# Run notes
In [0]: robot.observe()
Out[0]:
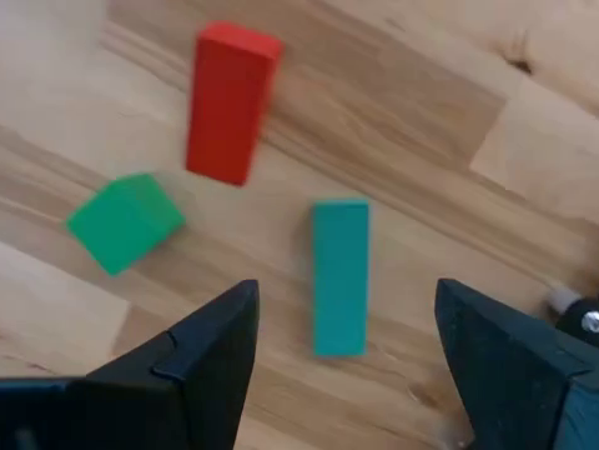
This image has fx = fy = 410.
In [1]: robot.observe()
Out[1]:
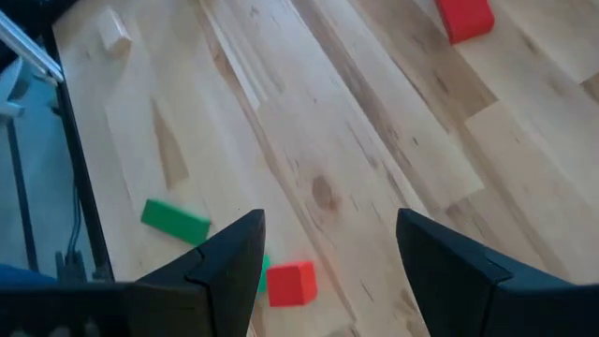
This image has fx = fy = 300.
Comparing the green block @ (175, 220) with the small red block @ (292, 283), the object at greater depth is the green block.
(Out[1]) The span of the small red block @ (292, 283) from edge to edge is four centimetres.
